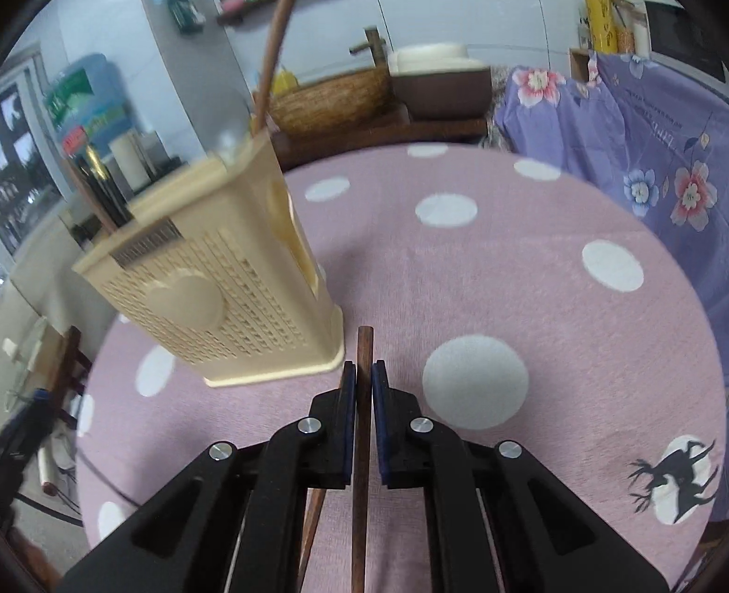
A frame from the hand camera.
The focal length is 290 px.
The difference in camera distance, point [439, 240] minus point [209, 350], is 4 inches.
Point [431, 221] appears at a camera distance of 11 inches.
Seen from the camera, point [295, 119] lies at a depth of 24 inches.
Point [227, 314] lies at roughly 6 inches from the camera.
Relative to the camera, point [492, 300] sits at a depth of 8 inches.
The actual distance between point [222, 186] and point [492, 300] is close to 8 inches.
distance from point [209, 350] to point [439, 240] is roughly 9 inches
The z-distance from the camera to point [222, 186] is 4 inches.
